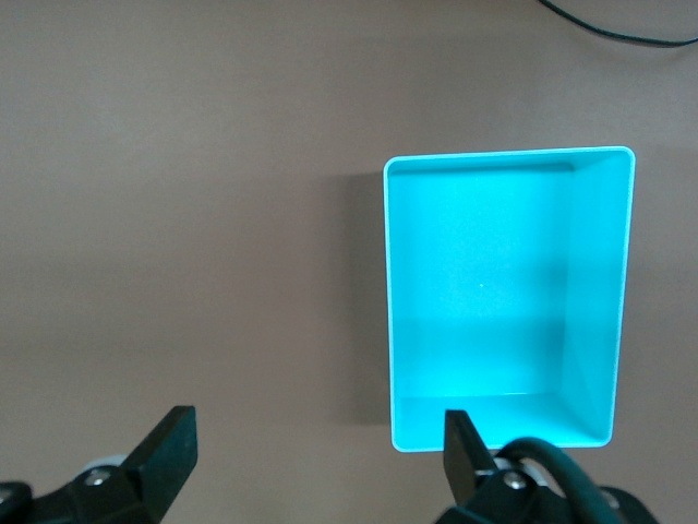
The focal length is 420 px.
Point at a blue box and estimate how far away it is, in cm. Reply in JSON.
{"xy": [594, 317], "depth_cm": 47.3}
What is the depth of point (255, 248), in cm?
52.8
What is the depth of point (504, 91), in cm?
48.5
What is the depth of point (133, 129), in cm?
50.5
